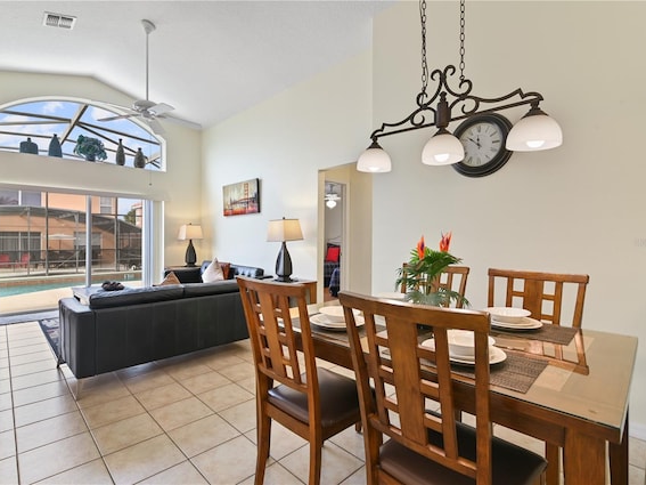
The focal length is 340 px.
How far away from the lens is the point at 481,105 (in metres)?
2.82

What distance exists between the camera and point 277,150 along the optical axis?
5.13 m

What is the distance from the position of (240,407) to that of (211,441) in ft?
1.32

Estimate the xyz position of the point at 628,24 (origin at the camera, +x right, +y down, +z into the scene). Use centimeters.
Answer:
(187, -134, 219)

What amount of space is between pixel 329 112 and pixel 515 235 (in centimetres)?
269

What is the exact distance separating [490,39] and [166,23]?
3.24 m

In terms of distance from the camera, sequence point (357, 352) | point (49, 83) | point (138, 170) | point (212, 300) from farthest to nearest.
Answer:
point (138, 170) → point (49, 83) → point (212, 300) → point (357, 352)

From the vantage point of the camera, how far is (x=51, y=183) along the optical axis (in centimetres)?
513

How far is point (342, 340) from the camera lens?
1442 mm

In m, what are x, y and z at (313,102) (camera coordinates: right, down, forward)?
(-0.13, -1.86, 4.56)

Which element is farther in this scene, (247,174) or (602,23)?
(247,174)

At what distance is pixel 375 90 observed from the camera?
3.46 metres

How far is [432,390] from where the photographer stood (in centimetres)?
99

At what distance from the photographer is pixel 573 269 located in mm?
2395

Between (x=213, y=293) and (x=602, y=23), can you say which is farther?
(x=213, y=293)

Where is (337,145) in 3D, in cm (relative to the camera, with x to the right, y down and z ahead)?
(18, -119, 423)

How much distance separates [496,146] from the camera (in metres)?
2.69

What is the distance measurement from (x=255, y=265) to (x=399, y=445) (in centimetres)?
452

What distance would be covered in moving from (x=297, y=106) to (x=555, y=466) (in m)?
4.56

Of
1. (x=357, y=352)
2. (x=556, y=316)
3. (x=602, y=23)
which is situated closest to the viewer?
(x=357, y=352)

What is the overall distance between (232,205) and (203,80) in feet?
6.62

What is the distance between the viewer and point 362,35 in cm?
371

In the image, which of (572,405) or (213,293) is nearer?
(572,405)
